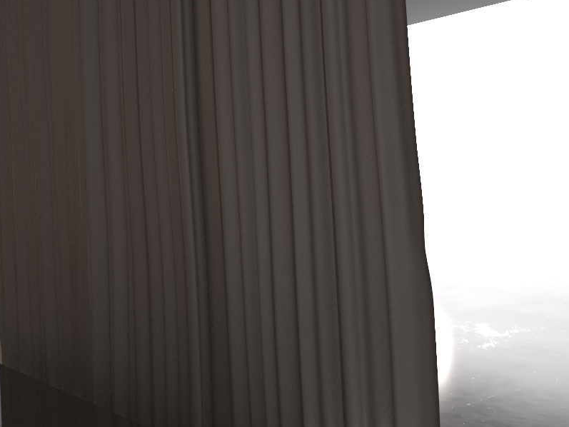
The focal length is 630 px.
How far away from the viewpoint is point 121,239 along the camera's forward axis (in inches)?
71.1

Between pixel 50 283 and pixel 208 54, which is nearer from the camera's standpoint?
pixel 208 54

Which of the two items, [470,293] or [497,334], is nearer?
[497,334]

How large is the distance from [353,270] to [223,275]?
40 cm

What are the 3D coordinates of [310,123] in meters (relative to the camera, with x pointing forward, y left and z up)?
(1.24, -0.05, 0.18)

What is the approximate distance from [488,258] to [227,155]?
4.99 m

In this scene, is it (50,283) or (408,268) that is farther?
(50,283)

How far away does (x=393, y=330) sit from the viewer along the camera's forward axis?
1.11 meters

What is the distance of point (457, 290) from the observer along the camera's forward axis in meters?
4.44

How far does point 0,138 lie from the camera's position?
2334 mm

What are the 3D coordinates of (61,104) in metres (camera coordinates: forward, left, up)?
(2.01, 0.71, 0.35)

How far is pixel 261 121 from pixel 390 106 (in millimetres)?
338

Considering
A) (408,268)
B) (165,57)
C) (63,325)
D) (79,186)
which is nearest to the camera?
(408,268)

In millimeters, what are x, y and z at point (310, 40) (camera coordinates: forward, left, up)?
(1227, -51, 342)

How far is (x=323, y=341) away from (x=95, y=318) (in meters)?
0.89

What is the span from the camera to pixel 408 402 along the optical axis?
43.9 inches

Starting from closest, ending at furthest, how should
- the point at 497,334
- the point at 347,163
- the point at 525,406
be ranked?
the point at 347,163 → the point at 525,406 → the point at 497,334

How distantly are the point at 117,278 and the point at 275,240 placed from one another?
26.6 inches

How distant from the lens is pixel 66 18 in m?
1.96

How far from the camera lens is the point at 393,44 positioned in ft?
3.53

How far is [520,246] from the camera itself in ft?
22.1

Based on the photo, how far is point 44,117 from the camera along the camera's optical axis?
210cm

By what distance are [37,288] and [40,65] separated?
752 millimetres
